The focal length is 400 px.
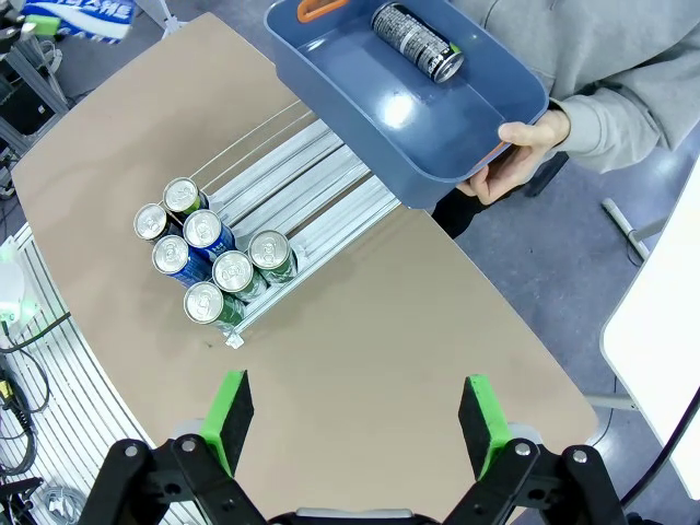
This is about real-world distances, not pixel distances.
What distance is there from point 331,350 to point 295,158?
0.326m

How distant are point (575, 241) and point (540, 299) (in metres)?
0.346

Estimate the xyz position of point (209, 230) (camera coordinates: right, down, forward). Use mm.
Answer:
(-181, -54, 482)

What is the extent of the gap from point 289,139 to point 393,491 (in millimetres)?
613

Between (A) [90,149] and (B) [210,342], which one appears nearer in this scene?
(B) [210,342]

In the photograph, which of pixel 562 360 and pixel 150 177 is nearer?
pixel 150 177

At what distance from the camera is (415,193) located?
0.375 m

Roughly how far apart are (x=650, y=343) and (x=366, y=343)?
58.3 cm

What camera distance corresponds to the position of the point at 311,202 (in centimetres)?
63.7

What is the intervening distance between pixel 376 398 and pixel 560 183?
1571 millimetres

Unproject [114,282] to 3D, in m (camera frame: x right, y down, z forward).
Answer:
(-0.410, 0.018, 0.600)

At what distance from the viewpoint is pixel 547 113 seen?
38.2 centimetres

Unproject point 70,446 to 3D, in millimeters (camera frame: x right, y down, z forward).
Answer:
(-615, 382, 648)

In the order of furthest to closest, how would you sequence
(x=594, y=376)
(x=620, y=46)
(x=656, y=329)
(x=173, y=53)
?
(x=594, y=376) → (x=173, y=53) → (x=656, y=329) → (x=620, y=46)

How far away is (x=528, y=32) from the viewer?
15.77 inches

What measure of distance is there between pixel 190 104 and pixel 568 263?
1.608 meters

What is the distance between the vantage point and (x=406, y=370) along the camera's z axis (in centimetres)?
59.5

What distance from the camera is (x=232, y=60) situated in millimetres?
700

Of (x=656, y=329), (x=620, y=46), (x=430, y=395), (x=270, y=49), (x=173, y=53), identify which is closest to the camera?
(x=620, y=46)

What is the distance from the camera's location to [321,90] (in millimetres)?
380

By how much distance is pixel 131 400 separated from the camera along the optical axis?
56.2 centimetres

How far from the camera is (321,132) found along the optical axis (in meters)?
0.663

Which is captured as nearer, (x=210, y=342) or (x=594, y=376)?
(x=210, y=342)
